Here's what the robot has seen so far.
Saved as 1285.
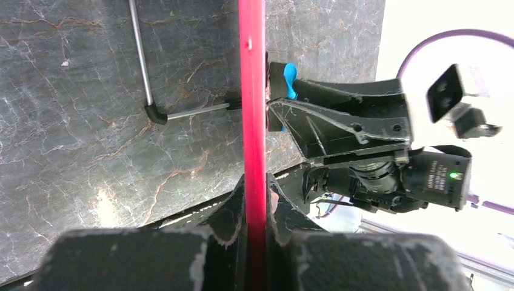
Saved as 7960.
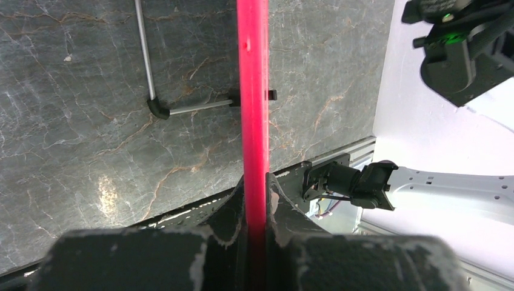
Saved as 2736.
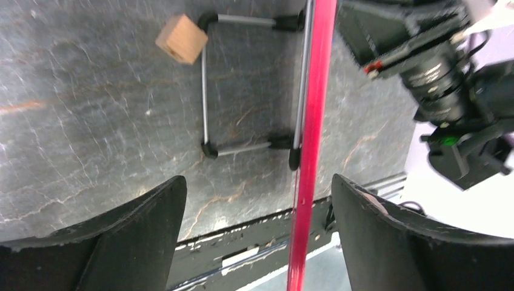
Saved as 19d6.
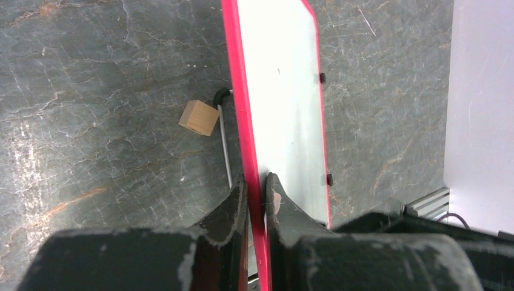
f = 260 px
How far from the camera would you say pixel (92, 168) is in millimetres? About 254 mm
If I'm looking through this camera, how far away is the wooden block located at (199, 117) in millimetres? About 281 mm
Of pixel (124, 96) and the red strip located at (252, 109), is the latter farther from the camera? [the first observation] No
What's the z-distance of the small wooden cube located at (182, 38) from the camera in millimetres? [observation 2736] About 228 mm
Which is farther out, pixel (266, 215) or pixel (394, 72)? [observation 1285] Pixel (394, 72)
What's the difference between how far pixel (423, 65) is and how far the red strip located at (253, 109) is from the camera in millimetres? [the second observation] About 189 mm
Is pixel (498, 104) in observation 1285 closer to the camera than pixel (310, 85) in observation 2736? No
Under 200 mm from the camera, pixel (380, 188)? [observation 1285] No
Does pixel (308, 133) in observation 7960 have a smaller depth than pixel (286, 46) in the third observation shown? No
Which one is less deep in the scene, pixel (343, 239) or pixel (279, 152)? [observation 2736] Pixel (343, 239)
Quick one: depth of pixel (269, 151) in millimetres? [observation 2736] About 379 mm
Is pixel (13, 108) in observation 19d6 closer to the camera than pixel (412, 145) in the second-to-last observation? Yes
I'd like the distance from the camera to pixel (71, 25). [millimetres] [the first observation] About 195 mm
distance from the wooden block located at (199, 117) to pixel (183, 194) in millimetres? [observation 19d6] About 95 mm
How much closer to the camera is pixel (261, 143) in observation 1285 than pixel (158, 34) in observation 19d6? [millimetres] 202 mm
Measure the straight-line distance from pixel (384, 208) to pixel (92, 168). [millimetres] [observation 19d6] About 547 mm
